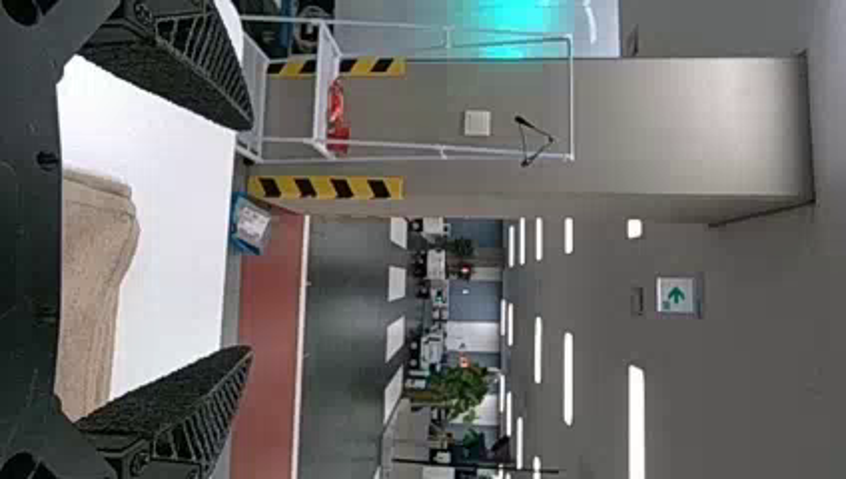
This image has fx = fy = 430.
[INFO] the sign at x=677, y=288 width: 25.6 centimeters.
